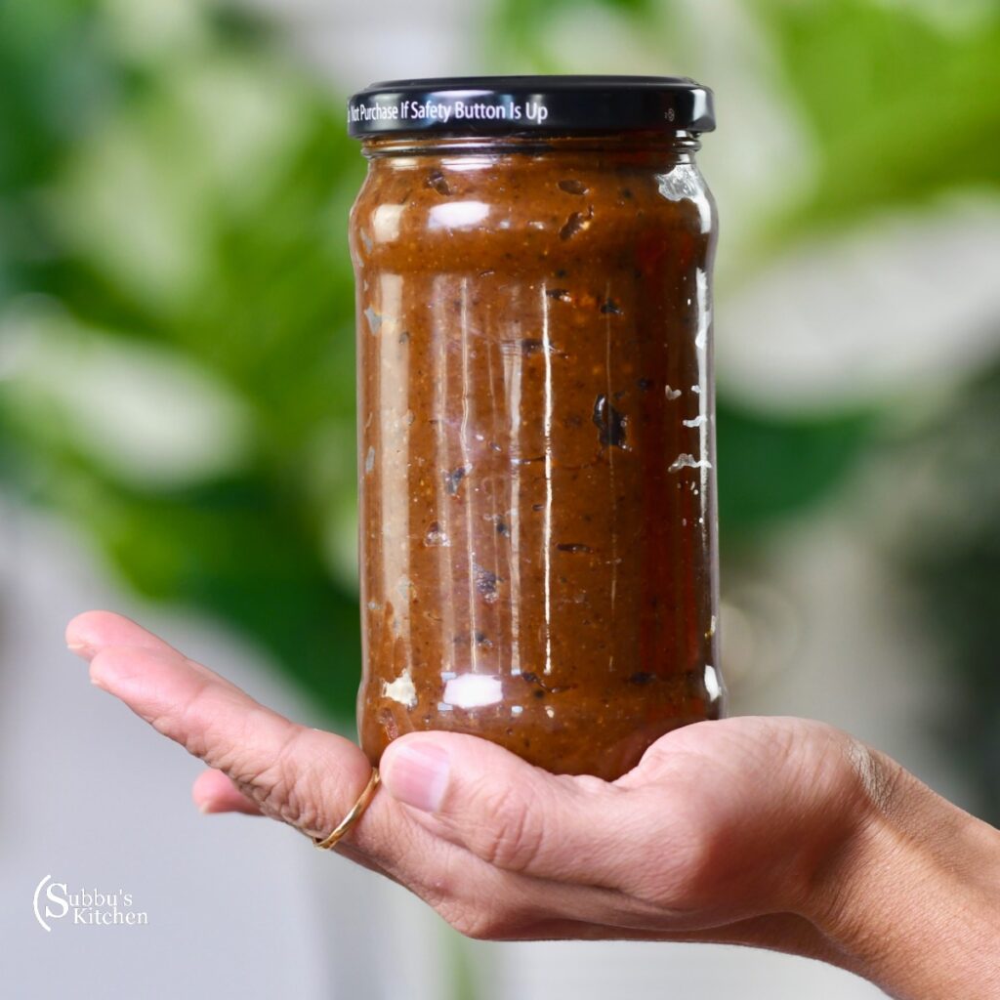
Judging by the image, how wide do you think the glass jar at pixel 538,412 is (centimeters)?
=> 6.8 cm
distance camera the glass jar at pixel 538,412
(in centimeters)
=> 44.9 cm
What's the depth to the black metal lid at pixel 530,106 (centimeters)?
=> 44.0 cm
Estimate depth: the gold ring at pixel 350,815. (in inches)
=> 18.4 in
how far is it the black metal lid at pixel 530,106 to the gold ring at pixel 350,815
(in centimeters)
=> 14.6 cm
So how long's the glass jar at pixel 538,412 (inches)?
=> 5.3 in
